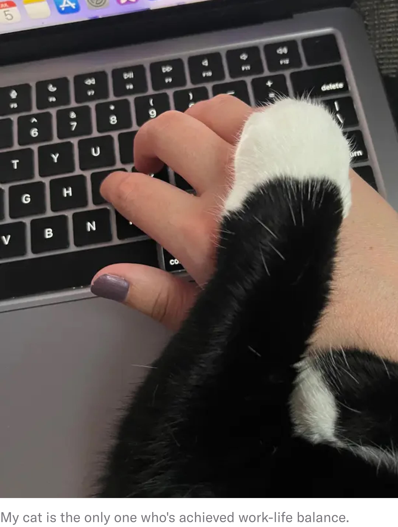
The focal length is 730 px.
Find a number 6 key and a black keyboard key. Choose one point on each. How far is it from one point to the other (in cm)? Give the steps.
Number 6 key: pixel (35, 128), depth ≈ 35.0 cm
Black keyboard key: pixel (320, 81), depth ≈ 35.1 cm
Difference in the image plane ≈ 13.8 cm
Depth difference = 35.1 − 35.0 = 0.1 cm
Distance = √(difference in the image plane² + depth difference²) = √(13.8² + 0.1²) = 13.8 cm
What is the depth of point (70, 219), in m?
0.331
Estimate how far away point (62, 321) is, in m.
0.321
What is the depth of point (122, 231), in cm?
33.0
